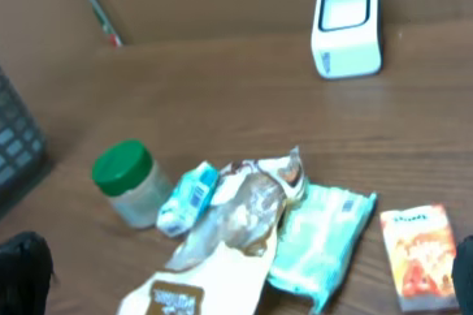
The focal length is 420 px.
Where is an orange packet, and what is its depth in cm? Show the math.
Location: (419, 237)
Opposite edges: (414, 208), (429, 310)
Size in pixels = √((429 − 414)² + (310 − 208)²) = 103 px
Real size ≈ 7.6 cm
Distance from the camera = focal length × real size ÷ size in pixels = 420 × 7.6 ÷ 103 = 31.0 cm
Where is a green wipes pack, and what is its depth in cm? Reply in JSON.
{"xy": [324, 225], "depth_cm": 36.8}
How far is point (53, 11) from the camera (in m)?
1.048
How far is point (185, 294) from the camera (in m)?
0.338
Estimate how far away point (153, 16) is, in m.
0.962
